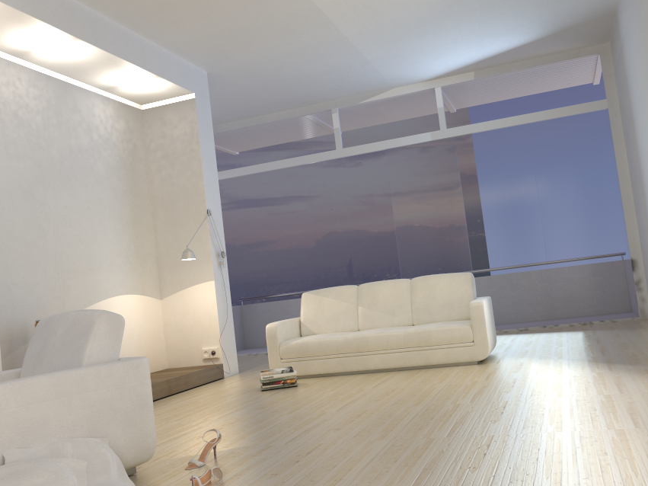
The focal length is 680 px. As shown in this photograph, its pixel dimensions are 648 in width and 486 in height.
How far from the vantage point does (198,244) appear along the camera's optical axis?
7655 millimetres

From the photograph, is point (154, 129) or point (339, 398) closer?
point (339, 398)

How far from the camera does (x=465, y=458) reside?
116 inches

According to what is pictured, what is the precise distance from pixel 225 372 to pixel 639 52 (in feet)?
17.5

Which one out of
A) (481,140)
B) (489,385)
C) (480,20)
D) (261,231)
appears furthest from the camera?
(261,231)

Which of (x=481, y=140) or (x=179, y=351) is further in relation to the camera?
(x=481, y=140)

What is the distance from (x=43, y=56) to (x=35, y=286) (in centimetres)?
209

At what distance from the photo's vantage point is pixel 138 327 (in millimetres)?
7340

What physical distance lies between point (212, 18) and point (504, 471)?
533 centimetres

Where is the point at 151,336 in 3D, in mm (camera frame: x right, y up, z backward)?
(-1911, -1032, -7525)

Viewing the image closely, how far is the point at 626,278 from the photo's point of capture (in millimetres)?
8524

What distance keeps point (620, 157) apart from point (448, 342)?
4144 mm

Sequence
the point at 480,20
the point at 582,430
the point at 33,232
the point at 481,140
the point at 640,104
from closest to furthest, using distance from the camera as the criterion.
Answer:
the point at 582,430 < the point at 33,232 < the point at 640,104 < the point at 480,20 < the point at 481,140

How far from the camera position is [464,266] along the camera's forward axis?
363 inches

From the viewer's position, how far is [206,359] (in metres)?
7.57

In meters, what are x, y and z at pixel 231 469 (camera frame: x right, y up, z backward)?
(-0.45, -1.10, -3.28)

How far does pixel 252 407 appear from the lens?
5.17 meters

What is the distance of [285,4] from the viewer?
6.47 metres

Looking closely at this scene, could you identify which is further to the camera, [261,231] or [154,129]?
[261,231]

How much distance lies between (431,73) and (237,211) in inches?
250

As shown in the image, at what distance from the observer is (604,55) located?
8.67 metres

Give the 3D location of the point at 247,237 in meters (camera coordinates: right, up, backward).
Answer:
(-1.62, 0.12, -14.32)

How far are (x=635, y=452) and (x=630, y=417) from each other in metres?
0.66
